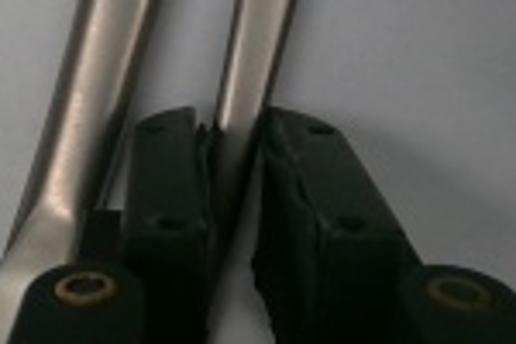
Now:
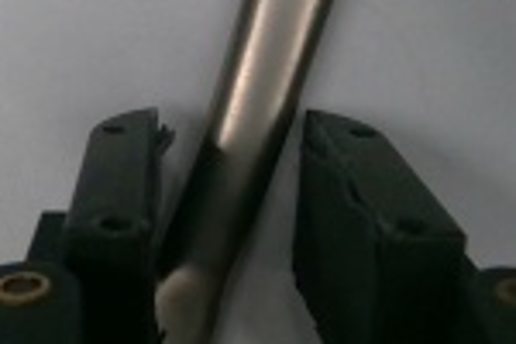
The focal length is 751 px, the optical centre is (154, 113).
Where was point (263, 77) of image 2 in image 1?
moved
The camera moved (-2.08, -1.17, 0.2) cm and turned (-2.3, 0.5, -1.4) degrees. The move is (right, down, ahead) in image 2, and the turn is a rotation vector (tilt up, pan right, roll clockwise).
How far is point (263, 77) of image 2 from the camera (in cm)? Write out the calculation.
Match in image 1: it moved, so can't triangulate
Depth by eye ≈ 10.2 cm
